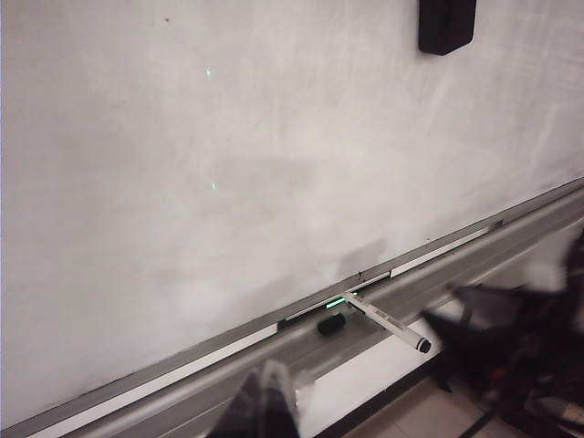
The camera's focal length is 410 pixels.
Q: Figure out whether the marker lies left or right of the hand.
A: Right
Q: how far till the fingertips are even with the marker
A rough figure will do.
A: 31 centimeters
